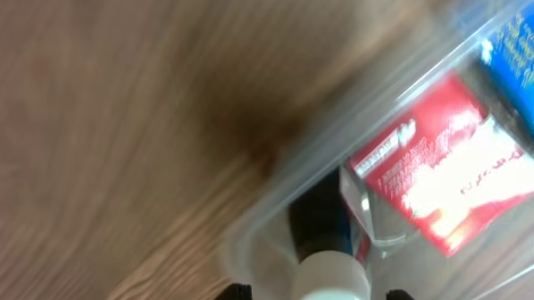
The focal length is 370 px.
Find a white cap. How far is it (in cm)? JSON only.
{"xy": [331, 286], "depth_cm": 12.9}
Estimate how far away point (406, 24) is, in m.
0.197
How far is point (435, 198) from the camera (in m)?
0.202
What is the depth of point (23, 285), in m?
0.280
